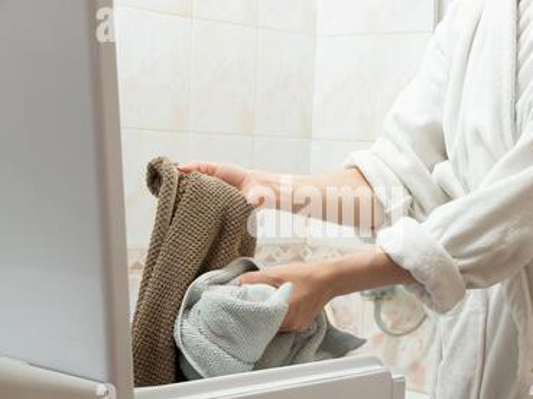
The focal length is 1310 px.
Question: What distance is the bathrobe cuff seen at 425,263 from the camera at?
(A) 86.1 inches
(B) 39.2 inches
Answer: (A) 86.1 inches

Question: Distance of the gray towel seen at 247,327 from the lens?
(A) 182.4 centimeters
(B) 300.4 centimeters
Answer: (A) 182.4 centimeters

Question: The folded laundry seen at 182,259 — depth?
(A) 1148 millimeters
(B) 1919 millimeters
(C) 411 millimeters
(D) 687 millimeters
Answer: (B) 1919 millimeters

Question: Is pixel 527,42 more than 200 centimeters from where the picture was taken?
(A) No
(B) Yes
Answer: (B) Yes

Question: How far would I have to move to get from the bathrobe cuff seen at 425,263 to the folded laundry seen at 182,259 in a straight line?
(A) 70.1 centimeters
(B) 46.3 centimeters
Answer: (B) 46.3 centimeters

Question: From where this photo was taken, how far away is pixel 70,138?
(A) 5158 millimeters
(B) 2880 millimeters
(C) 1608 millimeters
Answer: (C) 1608 millimeters

